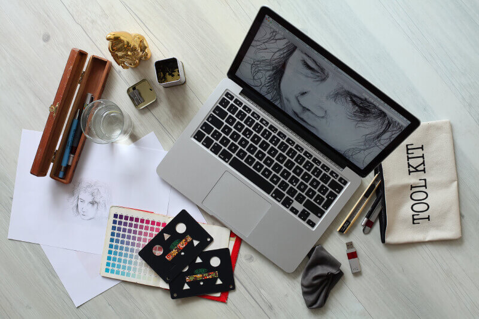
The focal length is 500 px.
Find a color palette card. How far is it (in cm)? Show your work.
Pixel: (135, 239)
Edges: (103, 250), (229, 231)
Apparent size = sqrt((229 - 103)**2 + (250 - 231)**2) = 127 px
Real size ~ 23.7 cm
Depth = focal length * real size / apparent size = 500 * 23.7 / 127 = 93.3 cm
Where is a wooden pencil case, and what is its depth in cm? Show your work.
Pixel: (62, 110)
Edges: (45, 175), (91, 56)
Apparent size = sqrt((91 - 45)**2 + (175 - 56)**2) = 128 px
Real size ~ 22.9 cm
Depth = focal length * real size / apparent size = 500 * 22.9 / 128 = 89.5 cm
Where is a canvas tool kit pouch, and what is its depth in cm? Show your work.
Pixel: (423, 187)
Edges: (417, 241), (429, 122)
Apparent size = sqrt((429 - 417)**2 + (241 - 122)**2) = 120 px
Real size ~ 21.4 cm
Depth = focal length * real size / apparent size = 500 * 21.4 / 120 = 89.2 cm
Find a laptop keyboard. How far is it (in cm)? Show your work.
Pixel: (270, 159)
Edges: (209, 114), (330, 204)
Apparent size = sqrt((330 - 209)**2 + (204 - 114)**2) = 151 px
Real size ~ 26.6 cm
Depth = focal length * real size / apparent size = 500 * 26.6 / 151 = 88.1 cm
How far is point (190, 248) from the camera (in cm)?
93.5
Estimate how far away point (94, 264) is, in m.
0.940
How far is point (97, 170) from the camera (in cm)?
94.7
